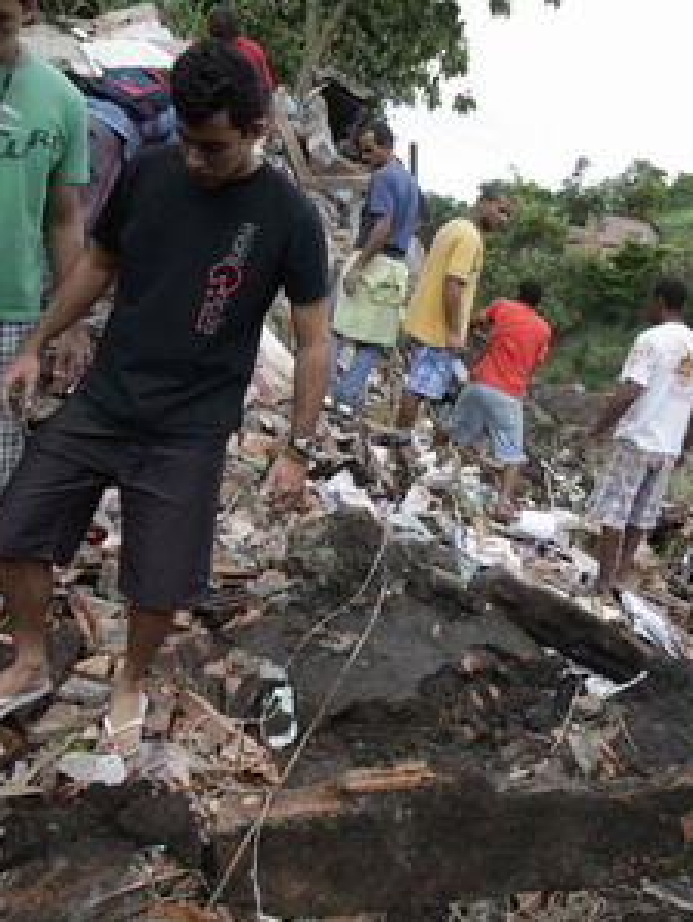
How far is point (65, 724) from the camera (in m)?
2.490
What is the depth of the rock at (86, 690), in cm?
262.9
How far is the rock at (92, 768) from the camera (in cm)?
229.3
